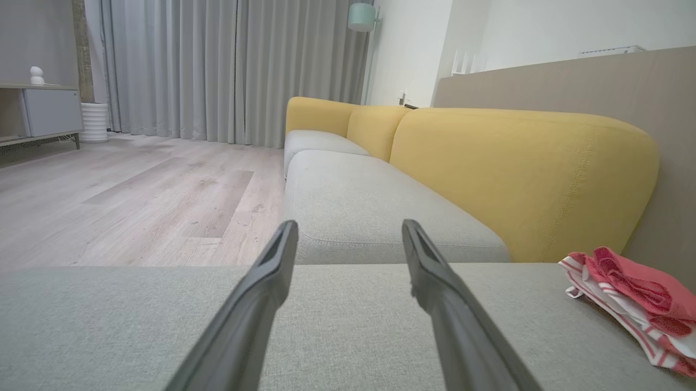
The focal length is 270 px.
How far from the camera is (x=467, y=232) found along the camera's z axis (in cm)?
65.5

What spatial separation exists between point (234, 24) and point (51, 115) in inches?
78.54

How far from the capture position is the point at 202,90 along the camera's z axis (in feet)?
10.059

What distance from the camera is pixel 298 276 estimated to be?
35.6 cm

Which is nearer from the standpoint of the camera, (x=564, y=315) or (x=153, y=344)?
(x=153, y=344)

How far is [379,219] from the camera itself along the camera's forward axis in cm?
62.8

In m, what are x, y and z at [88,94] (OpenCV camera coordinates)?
(-2.355, -1.022, 2.296)

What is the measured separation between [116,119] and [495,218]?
3.909 m

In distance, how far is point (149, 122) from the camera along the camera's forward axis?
3042mm

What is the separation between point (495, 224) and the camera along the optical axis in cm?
78.4

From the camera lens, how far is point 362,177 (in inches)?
37.57

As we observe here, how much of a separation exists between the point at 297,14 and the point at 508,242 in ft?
11.271

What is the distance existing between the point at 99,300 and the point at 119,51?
378.9 cm

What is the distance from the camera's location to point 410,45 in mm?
2147

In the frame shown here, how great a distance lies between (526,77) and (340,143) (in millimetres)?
1198

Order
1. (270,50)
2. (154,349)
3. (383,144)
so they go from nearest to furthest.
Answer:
1. (154,349)
2. (383,144)
3. (270,50)

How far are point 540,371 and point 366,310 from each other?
0.562ft

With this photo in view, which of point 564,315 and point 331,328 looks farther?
point 564,315

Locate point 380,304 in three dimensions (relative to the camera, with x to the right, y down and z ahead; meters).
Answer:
(0.038, 0.113, 0.305)

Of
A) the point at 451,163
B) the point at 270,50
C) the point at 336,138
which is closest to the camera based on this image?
the point at 451,163

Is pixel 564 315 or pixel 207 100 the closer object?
pixel 564 315

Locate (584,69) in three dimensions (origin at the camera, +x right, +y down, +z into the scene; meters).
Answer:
(0.795, -0.462, 0.852)

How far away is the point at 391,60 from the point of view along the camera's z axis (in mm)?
2539
